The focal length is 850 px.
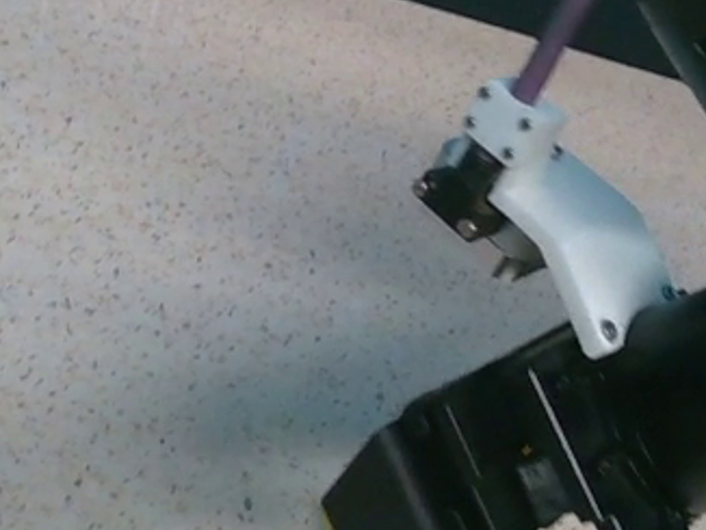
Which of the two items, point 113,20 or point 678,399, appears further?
point 113,20

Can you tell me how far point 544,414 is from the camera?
203 mm

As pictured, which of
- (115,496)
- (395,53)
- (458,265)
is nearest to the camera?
(115,496)

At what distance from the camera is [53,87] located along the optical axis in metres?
0.431

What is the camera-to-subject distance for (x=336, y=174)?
47.1 centimetres

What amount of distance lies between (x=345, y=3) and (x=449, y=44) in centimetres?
8.0

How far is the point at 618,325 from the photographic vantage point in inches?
8.63

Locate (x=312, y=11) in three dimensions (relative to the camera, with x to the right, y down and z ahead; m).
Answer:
(-0.027, -0.169, 0.572)

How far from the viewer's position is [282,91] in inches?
19.70

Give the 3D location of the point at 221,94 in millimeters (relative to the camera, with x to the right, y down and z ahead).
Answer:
(-74, -96, 480)

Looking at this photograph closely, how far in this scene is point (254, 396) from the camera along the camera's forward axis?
35.6cm

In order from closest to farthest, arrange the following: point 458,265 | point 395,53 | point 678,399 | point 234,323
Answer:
1. point 678,399
2. point 234,323
3. point 458,265
4. point 395,53

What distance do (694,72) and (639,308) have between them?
0.073m

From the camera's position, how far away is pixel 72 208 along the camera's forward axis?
0.386 m

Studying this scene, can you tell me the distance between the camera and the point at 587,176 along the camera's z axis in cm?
25.0

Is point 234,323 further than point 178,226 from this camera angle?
No

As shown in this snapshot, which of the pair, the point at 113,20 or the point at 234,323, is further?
the point at 113,20

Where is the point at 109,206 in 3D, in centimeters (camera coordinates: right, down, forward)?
(-11.4, -2.7, 39.5)

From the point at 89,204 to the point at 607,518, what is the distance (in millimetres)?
278

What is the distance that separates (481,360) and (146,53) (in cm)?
25.3

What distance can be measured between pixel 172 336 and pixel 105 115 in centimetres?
13.8

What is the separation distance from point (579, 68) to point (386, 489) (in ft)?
1.705

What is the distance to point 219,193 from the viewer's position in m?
0.427
